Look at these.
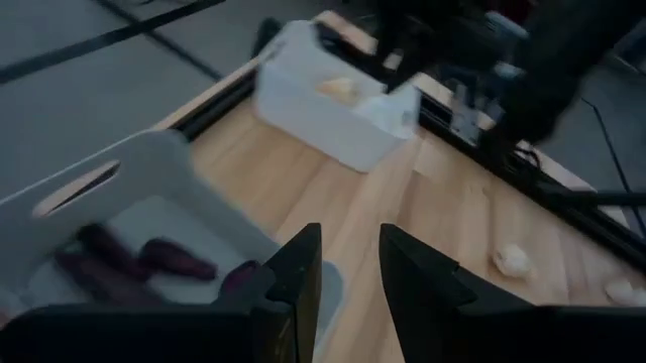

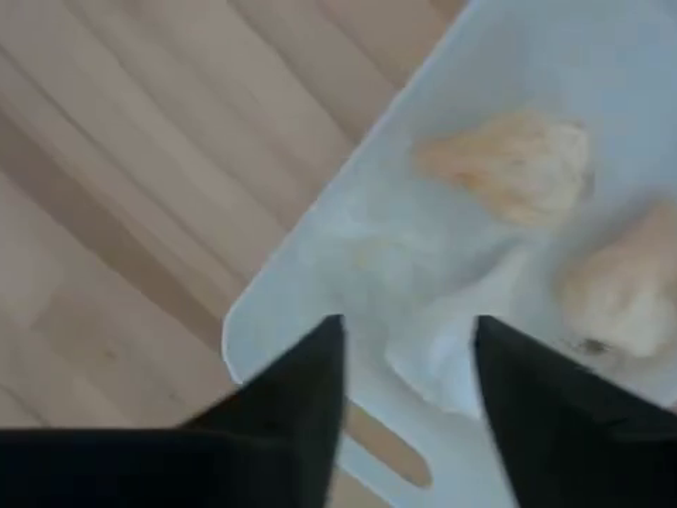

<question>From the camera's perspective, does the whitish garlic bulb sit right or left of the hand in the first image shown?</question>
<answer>right</answer>
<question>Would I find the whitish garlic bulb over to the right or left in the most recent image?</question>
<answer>right</answer>
